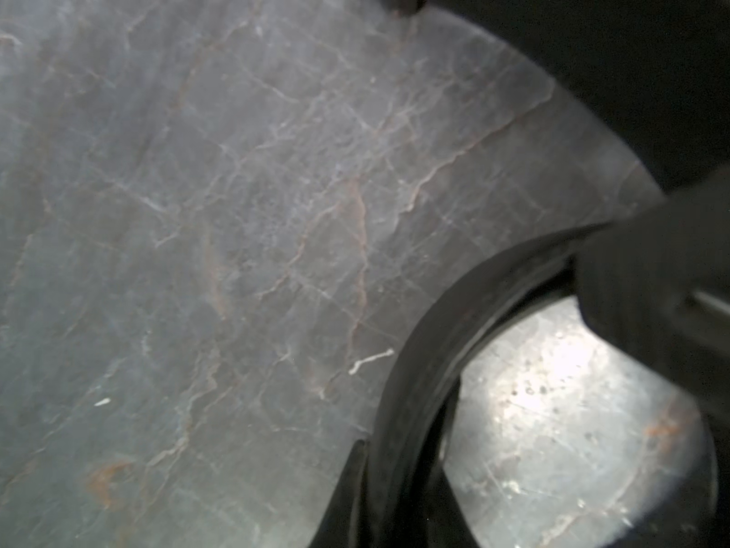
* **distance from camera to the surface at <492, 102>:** 0.087 m
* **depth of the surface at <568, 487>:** 0.089 m
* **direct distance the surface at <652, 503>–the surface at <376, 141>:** 0.133 m
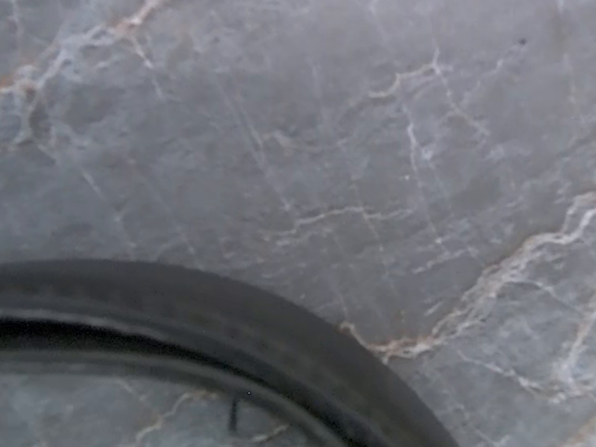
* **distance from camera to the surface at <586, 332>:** 0.088 m
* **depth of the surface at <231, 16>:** 0.096 m
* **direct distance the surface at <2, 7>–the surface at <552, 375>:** 0.109 m
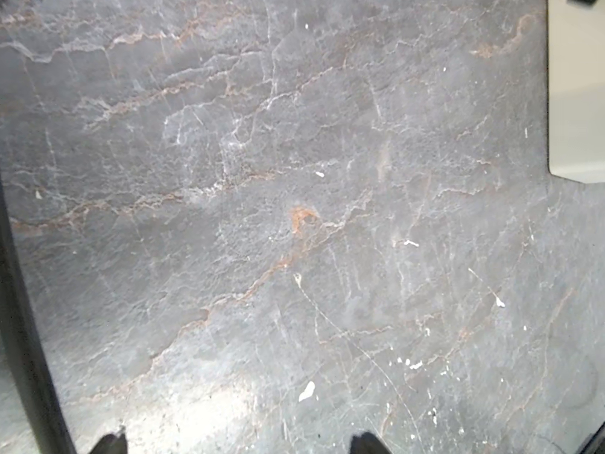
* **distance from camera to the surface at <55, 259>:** 0.127 m
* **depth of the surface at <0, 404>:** 0.116 m
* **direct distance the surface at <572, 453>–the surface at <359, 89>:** 0.452 m
